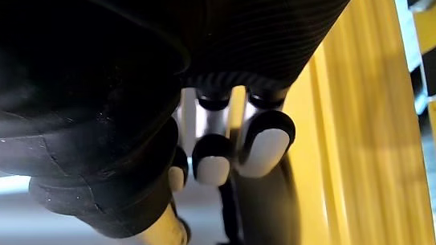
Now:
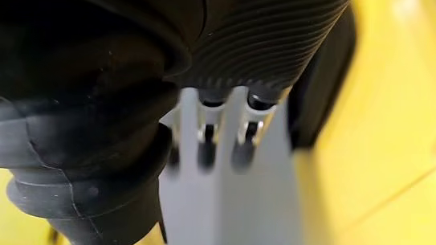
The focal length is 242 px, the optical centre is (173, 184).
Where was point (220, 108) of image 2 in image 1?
on the gripper
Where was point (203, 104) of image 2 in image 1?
on the gripper
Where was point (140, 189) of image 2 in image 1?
on the gripper
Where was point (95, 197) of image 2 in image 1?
on the gripper
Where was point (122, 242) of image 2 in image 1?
on the gripper
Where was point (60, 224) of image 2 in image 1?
on the gripper
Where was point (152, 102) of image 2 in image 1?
on the gripper
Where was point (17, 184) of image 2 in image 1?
on the gripper
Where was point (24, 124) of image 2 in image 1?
on the gripper
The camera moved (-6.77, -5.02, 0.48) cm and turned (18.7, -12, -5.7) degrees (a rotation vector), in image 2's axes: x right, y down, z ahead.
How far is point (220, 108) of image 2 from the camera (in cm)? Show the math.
Same point in image 1: it moves with the camera, so can't triangulate
Depth by eye ~ 15.4 cm
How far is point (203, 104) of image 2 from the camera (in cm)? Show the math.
Same point in image 1: it moves with the camera, so can't triangulate
Depth by eye ~ 14.2 cm
